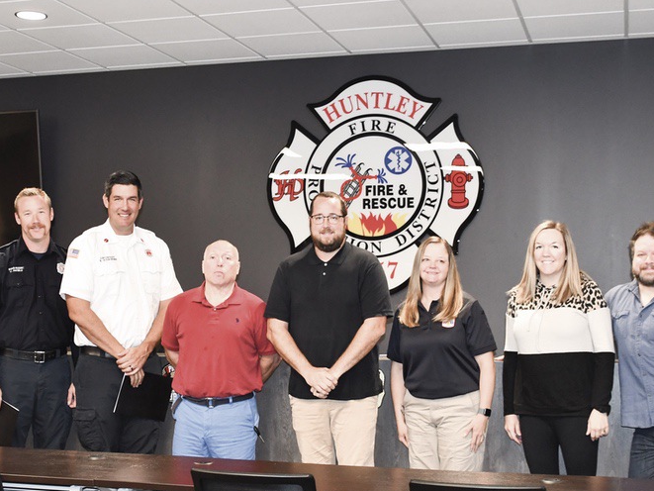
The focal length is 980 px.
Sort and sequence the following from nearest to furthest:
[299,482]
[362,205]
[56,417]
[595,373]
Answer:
[299,482], [595,373], [56,417], [362,205]

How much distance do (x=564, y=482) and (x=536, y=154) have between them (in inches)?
156

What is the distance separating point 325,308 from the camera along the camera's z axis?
4.59 metres

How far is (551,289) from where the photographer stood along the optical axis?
4.30 metres

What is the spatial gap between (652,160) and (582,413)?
9.91 ft

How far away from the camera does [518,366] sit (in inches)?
170

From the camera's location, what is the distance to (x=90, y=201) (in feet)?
25.7

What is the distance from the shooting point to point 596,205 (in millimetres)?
6765

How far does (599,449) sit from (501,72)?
2.96 meters

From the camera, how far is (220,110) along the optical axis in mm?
7536

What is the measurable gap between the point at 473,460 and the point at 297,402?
860 millimetres

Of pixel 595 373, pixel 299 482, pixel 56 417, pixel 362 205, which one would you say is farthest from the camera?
pixel 362 205

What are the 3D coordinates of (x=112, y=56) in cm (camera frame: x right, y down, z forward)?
(-157, -138, 727)

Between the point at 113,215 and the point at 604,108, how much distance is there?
3.51 m

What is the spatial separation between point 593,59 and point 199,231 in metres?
3.13

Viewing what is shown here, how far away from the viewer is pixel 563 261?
4274 millimetres

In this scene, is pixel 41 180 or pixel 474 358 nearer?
pixel 474 358

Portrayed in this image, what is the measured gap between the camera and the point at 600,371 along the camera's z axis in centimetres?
416

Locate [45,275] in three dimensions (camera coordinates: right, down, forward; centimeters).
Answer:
(-146, 16, 509)

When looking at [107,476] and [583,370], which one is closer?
[107,476]

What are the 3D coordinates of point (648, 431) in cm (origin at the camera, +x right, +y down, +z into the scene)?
(136, 79, 415)

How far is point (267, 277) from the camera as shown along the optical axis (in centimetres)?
745
